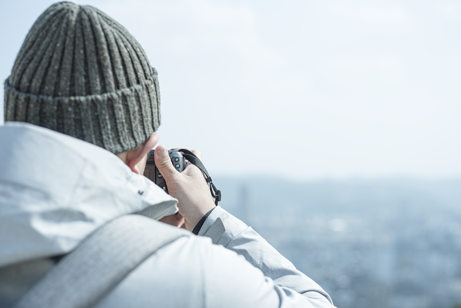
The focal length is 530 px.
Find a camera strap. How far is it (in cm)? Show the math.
Pixel: (204, 170)
Opposite edges: (184, 148), (220, 200)
Span in pixels = √((220 − 184)² + (200 − 148)²) = 63 px
Real span ≈ 11.3 cm
Distance from the camera = focal length × real span ÷ span in pixels = 530 × 11.3 ÷ 63 = 95.1 cm
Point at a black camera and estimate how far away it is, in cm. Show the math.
Pixel: (155, 170)
Opposite edges: (146, 177), (182, 156)
Span in pixels = √((182 − 146)² + (177 − 156)²) = 42 px
Real span ≈ 7.4 cm
Distance from the camera = focal length × real span ÷ span in pixels = 530 × 7.4 ÷ 42 = 93.4 cm
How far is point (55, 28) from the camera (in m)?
0.65
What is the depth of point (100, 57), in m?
0.64
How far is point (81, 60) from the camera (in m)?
0.63
